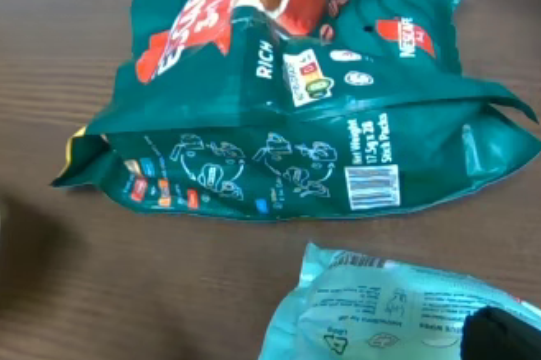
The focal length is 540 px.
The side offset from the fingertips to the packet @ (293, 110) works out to 41 millimetres right.
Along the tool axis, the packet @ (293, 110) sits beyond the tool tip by 144 millimetres.
